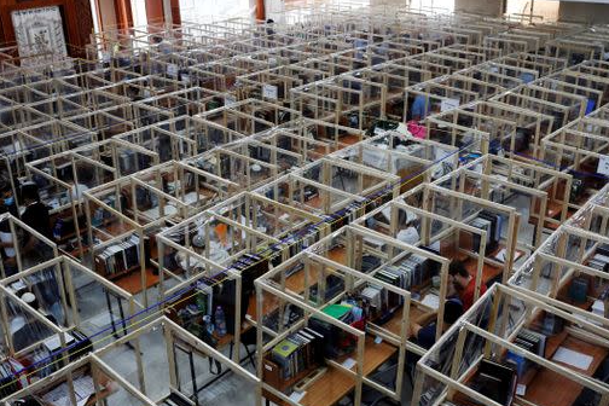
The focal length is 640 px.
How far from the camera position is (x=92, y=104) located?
46.2 ft

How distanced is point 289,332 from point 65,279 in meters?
3.30

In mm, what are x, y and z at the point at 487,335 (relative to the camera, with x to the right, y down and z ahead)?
(1571, 1135, 5503)

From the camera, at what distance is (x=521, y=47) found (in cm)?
1811

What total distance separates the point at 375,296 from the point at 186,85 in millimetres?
9914

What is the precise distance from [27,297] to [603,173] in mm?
7884

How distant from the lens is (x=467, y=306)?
23.3ft

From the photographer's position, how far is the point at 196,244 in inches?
323

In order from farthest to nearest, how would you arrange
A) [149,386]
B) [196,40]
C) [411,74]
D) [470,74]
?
[196,40]
[411,74]
[470,74]
[149,386]

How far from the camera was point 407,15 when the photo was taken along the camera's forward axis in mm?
23027

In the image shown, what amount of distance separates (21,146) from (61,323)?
4980 mm

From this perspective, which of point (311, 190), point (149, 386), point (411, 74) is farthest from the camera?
point (411, 74)

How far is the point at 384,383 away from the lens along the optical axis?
693 centimetres

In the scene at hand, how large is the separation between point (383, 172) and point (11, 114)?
29.5 feet

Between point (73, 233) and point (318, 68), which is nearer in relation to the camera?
point (73, 233)

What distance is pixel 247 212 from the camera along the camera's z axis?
27.4 feet

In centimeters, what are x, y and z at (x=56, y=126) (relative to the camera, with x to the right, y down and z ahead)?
(-472, -146, 1218)

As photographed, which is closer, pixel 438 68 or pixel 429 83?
pixel 429 83

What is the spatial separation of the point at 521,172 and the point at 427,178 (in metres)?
2.06

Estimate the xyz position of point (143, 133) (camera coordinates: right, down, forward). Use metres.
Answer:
(-3.15, -1.36, 12.53)

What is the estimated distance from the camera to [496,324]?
644cm

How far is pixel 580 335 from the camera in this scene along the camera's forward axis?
21.2 ft
